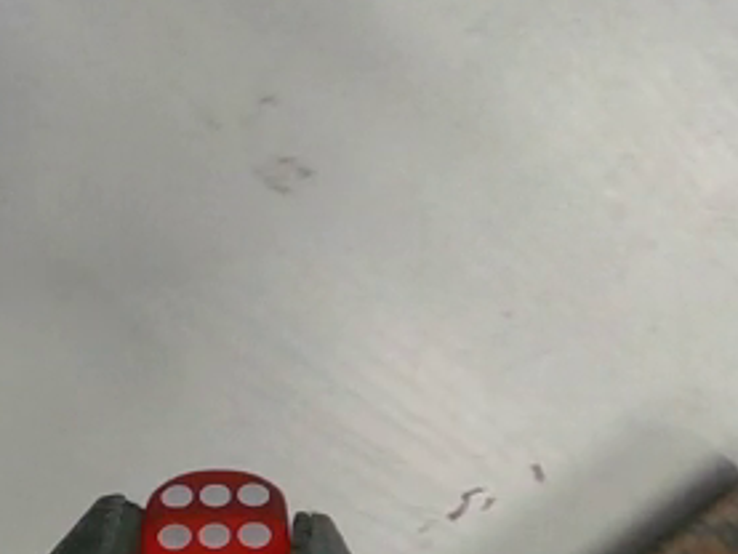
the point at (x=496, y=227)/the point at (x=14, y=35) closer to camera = point at (x=14, y=35)
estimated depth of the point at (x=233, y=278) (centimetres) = 19.1
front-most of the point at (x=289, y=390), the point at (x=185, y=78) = point at (x=185, y=78)
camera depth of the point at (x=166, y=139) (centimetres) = 17.7
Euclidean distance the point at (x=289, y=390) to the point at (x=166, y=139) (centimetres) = 5.2
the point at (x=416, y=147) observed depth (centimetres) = 19.2
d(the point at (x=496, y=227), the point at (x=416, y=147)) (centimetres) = 2.2
